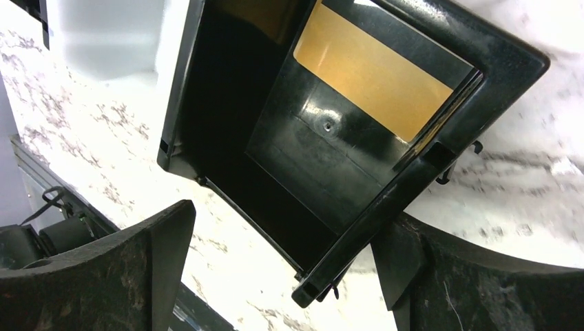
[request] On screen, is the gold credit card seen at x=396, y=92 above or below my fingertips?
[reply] Above
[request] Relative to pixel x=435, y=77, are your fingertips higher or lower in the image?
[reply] Lower
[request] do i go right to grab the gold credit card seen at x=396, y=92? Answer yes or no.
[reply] Yes
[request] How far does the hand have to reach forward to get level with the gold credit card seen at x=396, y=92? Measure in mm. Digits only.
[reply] 38
